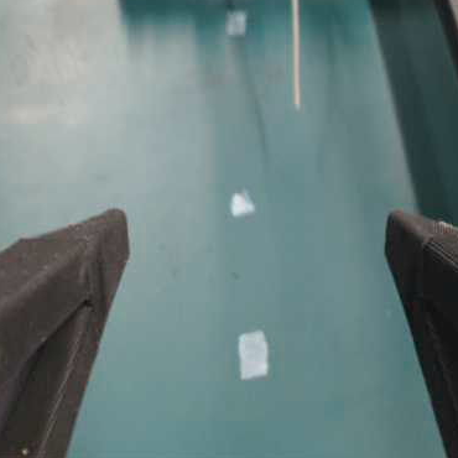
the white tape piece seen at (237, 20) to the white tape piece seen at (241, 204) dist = 12.5 cm
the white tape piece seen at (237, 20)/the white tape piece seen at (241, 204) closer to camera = The white tape piece seen at (241, 204)
